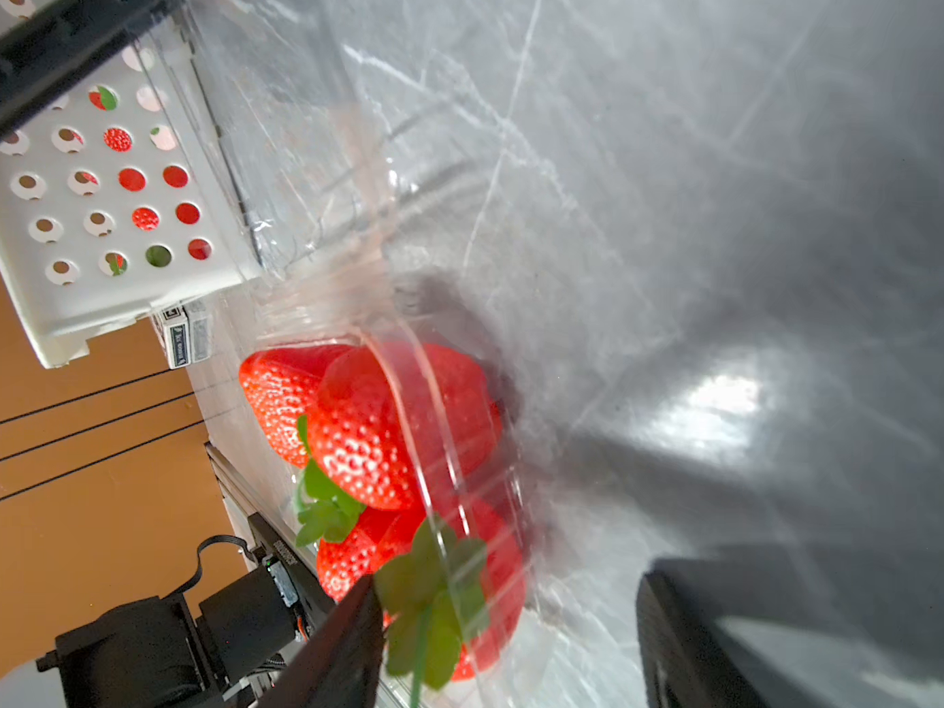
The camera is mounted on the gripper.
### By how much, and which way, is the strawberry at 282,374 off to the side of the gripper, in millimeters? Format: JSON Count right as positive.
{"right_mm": -67}

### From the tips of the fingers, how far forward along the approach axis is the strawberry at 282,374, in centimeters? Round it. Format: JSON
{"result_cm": 5}

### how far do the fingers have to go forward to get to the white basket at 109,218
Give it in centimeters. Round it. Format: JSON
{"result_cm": 12}

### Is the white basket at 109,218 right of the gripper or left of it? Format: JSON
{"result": "left"}

